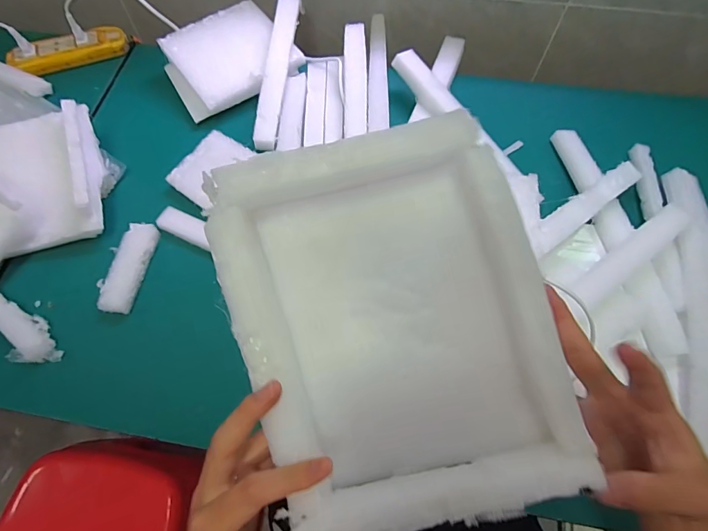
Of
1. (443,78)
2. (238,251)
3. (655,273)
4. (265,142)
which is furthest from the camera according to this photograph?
(443,78)

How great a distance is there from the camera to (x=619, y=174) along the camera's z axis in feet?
1.813

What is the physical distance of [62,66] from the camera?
0.665 m

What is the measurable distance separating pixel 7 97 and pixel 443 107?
0.601 metres

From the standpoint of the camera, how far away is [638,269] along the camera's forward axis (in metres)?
0.489

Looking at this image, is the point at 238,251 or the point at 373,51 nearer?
the point at 238,251

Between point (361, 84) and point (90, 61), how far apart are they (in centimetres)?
46.7

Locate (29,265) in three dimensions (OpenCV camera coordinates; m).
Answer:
(-0.424, 0.000, 0.516)

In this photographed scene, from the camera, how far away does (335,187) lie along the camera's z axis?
9.82 inches

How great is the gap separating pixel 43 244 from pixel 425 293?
1.650ft

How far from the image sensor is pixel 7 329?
451 millimetres

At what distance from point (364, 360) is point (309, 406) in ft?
0.150

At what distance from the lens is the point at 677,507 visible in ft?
0.739

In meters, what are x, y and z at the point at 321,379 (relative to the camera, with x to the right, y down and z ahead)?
(-0.021, 0.073, 0.262)

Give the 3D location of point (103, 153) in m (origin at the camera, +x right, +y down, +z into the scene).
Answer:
(-0.342, -0.152, 0.547)

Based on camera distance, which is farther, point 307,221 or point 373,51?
point 373,51

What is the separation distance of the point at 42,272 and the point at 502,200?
558 mm

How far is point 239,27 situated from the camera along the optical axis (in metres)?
0.645

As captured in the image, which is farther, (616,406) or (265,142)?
(265,142)

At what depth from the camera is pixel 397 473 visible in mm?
254

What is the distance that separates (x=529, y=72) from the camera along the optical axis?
2.634ft

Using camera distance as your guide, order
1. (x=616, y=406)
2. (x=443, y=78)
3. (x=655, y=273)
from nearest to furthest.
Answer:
(x=616, y=406)
(x=655, y=273)
(x=443, y=78)

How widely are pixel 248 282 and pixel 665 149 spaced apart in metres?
0.763
